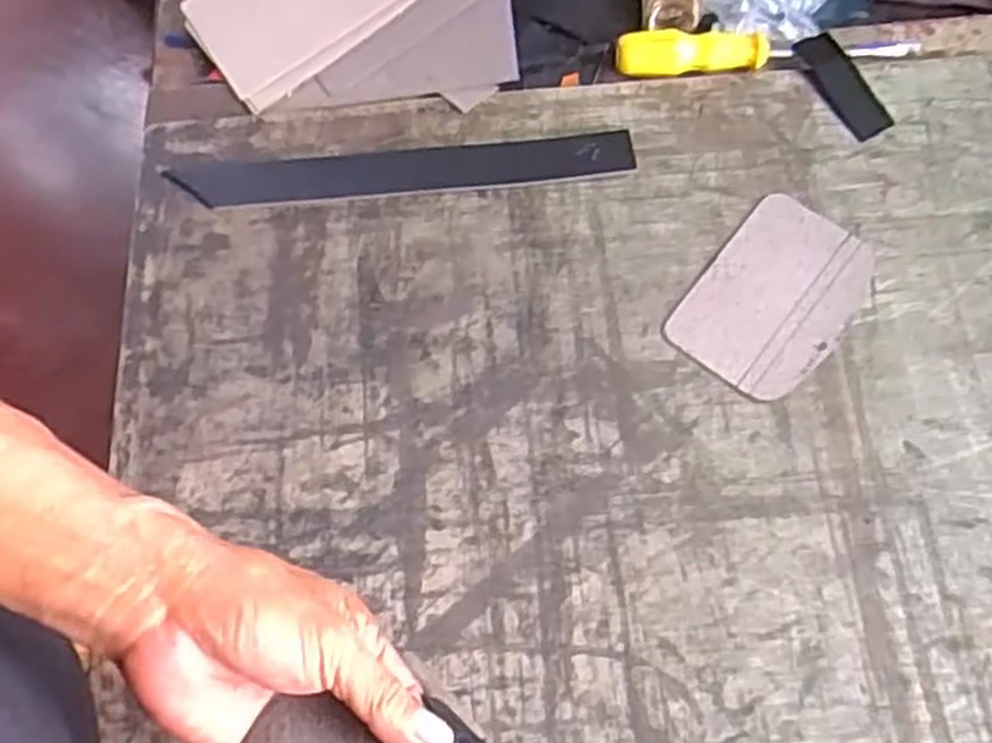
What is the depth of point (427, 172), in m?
0.565
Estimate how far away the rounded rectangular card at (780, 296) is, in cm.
52.5
